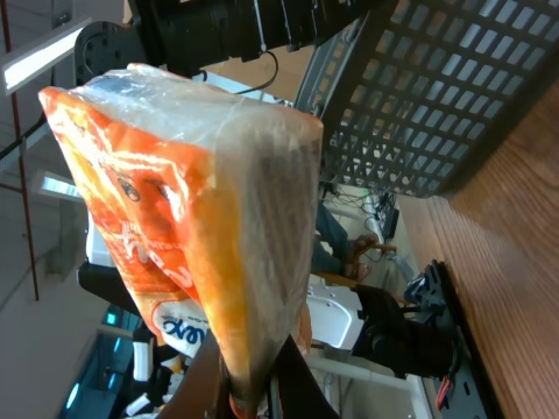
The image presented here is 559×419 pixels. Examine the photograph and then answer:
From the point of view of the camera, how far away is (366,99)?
0.495 meters

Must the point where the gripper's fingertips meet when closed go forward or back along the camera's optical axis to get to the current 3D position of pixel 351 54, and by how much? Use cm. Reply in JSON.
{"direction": "forward", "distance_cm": 35.3}

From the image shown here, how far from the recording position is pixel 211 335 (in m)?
0.083

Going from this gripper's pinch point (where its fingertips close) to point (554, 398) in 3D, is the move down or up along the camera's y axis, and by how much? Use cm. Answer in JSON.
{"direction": "down", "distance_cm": 14.8}

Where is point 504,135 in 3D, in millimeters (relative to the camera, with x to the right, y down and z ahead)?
(319, -105, 549)

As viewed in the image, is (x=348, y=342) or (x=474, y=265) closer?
(x=348, y=342)

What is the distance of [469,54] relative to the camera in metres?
0.462

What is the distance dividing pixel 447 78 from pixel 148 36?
0.363m

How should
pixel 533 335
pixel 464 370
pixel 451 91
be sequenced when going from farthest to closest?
pixel 451 91, pixel 464 370, pixel 533 335

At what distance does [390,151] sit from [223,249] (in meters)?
0.525

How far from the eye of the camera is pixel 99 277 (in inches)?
15.15

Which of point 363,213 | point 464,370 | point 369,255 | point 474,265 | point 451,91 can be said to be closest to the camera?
point 464,370

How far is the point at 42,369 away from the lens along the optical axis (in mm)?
4444

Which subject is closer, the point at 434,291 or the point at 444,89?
the point at 444,89

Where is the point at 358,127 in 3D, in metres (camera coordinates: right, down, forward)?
(0.107, -0.112, 0.523)

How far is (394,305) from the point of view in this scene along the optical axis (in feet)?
1.666

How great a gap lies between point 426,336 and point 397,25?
1.264 feet

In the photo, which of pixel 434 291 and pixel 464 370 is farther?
pixel 434 291

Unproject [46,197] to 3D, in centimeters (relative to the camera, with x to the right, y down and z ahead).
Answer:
(-280.6, -14.6, 437.6)

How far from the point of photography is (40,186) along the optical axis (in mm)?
4024

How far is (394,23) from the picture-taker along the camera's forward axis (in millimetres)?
436

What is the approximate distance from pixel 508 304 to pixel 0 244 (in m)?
4.746

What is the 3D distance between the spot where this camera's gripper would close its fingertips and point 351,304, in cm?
39.7

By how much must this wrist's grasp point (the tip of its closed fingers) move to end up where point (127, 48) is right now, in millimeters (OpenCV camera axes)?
(-121, -168, 210)

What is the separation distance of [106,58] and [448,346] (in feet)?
1.653

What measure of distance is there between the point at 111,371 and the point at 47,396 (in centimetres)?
75.0

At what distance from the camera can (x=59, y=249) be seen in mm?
4963
